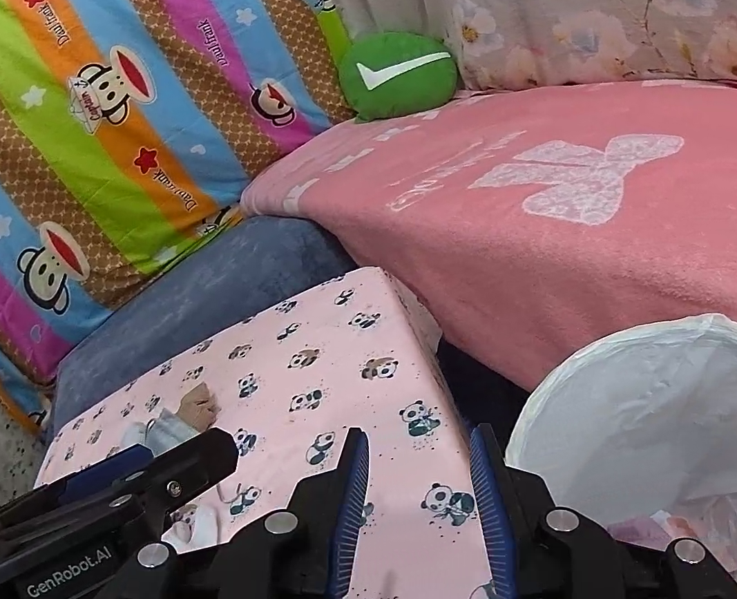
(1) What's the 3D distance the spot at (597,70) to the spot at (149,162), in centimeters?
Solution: 109.3
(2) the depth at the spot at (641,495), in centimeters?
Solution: 32.3
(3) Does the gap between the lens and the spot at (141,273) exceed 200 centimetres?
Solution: no
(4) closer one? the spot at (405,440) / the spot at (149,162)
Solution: spot at (405,440)
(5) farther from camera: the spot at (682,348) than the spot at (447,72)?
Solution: no
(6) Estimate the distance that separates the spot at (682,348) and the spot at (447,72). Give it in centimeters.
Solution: 112.4
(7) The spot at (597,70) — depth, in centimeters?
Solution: 79.7
